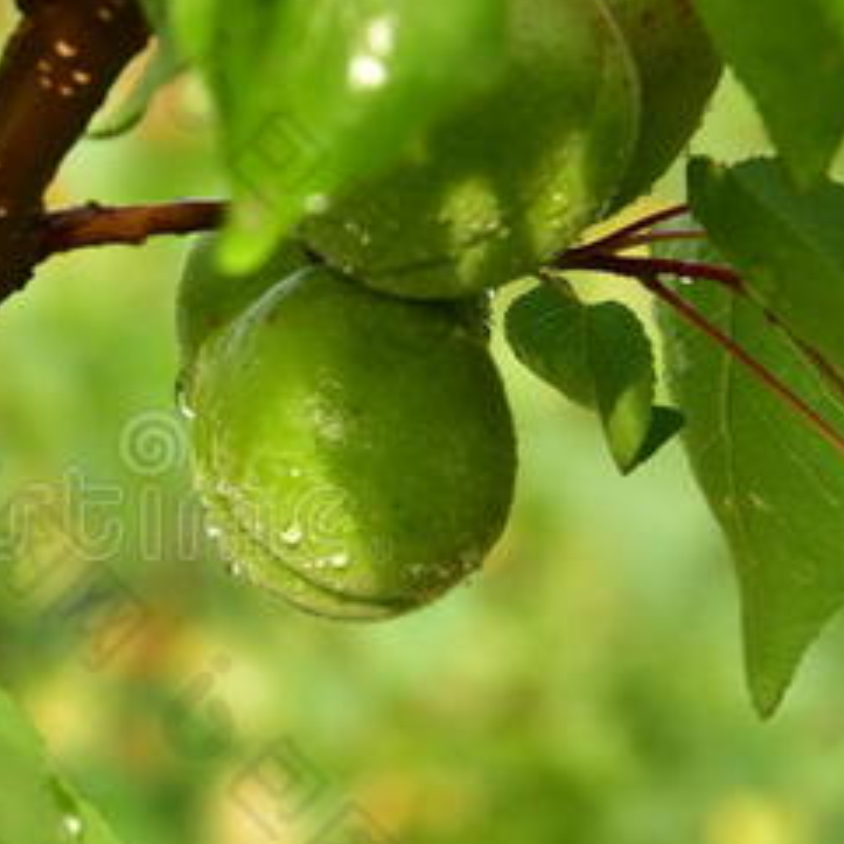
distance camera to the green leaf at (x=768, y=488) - 41.7cm.
